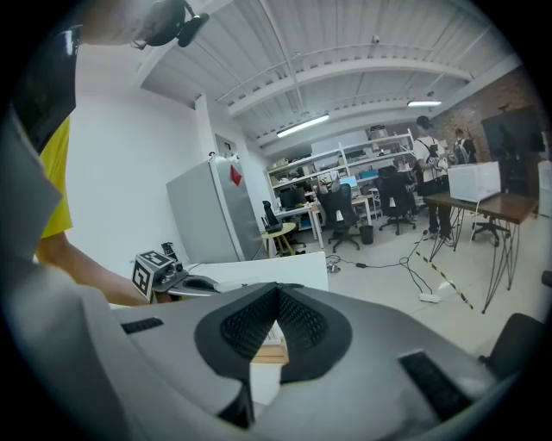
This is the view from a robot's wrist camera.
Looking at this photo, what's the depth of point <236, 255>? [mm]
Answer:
Its depth is about 922 mm.
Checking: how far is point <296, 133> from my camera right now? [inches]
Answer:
Maybe 132.4 in.
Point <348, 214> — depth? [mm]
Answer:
Its depth is about 1838 mm.
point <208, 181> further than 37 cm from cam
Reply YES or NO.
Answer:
YES.
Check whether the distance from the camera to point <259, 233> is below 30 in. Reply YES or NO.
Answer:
NO.
